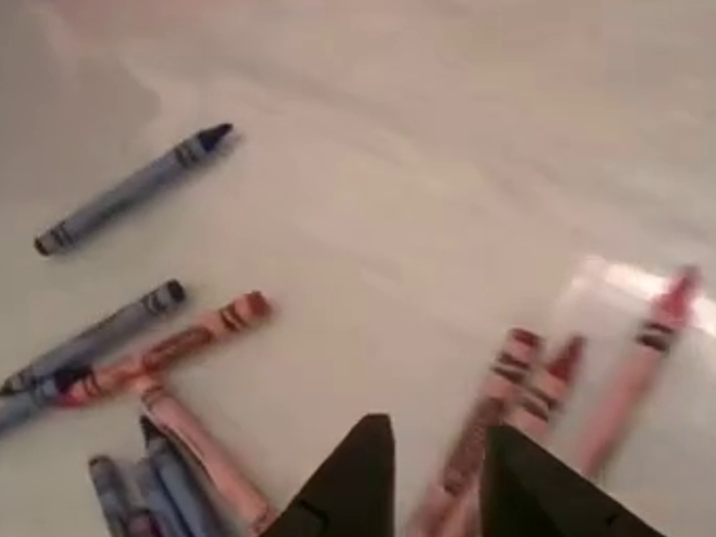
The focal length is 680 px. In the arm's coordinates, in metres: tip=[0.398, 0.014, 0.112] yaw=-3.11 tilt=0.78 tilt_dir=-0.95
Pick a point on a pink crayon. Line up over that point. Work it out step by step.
Pink crayon: pixel (169, 414)
Going straight down, the gripper lands at: (567, 480)
Offset right in the picture ≈ -0.130 m
Offset up in the picture ≈ 0.025 m
Picture right, in the arm's axes = (cos(yaw), sin(yaw)) = (cos(-3.11), sin(-3.11)) = (-1.000, -0.032)
Picture up, in the arm's axes = (-sin(yaw), cos(yaw)) = (0.032, -1.000)
Move = offset right * picture right + offset up * picture up = -0.130 * (-1.000, -0.032) + 0.025 * (0.032, -1.000) = (0.131, -0.021) m
Target = tip + move = (0.398, 0.014) + (0.131, -0.021) = (0.529, -0.007) m
Length of the move = sqrt(0.131^2 + (-0.021)^2) = 0.133 m
Lined up to begin with (within 0.02 m)? 0.133 >= 0.02, so no
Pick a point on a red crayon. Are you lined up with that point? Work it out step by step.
Red crayon: pixel (538, 405)
Going straight down, the gripper lands at: (567, 480)
Offset right in the picture ≈ -0.006 m
Offset up in the picture ≈ 0.021 m
Picture right, in the arm's axes = (cos(yaw), sin(yaw)) = (cos(-3.11), sin(-3.11)) = (-1.000, -0.032)
Picture up, in the arm's axes = (-sin(yaw), cos(yaw)) = (0.032, -1.000)
Move = offset right * picture right + offset up * picture up = -0.006 * (-1.000, -0.032) + 0.021 * (0.032, -1.000) = (0.007, -0.021) m
Target = tip + move = (0.398, 0.014) + (0.007, -0.021) = (0.405, -0.007) m
Length of the move = sqrt(0.007^2 + (-0.021)^2) = 0.022 m
Lined up (within 0.02 m)? 0.022 >= 0.02, so no
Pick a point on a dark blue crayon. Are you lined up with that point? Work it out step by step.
Dark blue crayon: pixel (196, 147)
Going straight down, the gripper lands at: (567, 480)
Offset right in the picture ≈ -0.136 m
Offset up in the picture ≈ 0.134 m
Picture right, in the arm's axes = (cos(yaw), sin(yaw)) = (cos(-3.11), sin(-3.11)) = (-1.000, -0.032)
Picture up, in the arm's axes = (-sin(yaw), cos(yaw)) = (0.032, -1.000)
Move = offset right * picture right + offset up * picture up = -0.136 * (-1.000, -0.032) + 0.134 * (0.032, -1.000) = (0.140, -0.130) m
Target = tip + move = (0.398, 0.014) + (0.140, -0.130) = (0.538, -0.116) m
Length of the move = sqrt(0.140^2 + (-0.130)^2) = 0.191 m
Lined up (within 0.02 m)? 0.191 >= 0.02, so no
